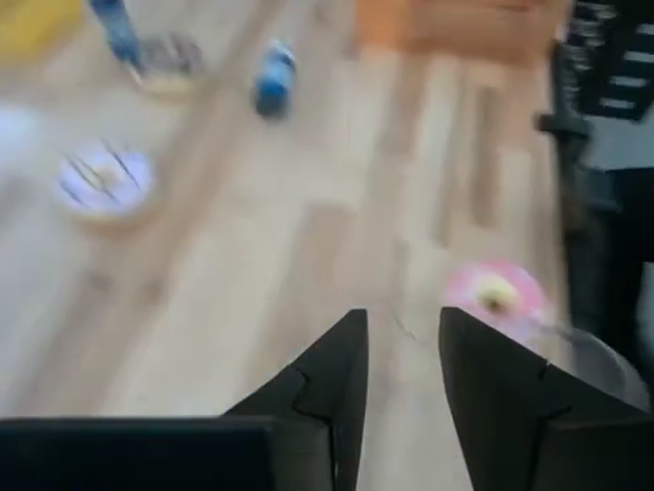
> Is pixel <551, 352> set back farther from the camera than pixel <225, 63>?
No
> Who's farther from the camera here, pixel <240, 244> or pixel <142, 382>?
Pixel <240, 244>
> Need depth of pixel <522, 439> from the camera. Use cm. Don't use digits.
Six centimetres
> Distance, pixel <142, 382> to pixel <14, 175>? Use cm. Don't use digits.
Twenty-seven centimetres
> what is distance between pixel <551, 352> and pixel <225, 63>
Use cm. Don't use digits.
Forty-eight centimetres
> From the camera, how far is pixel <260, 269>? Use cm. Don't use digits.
Thirty-eight centimetres
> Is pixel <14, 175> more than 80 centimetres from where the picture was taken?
No
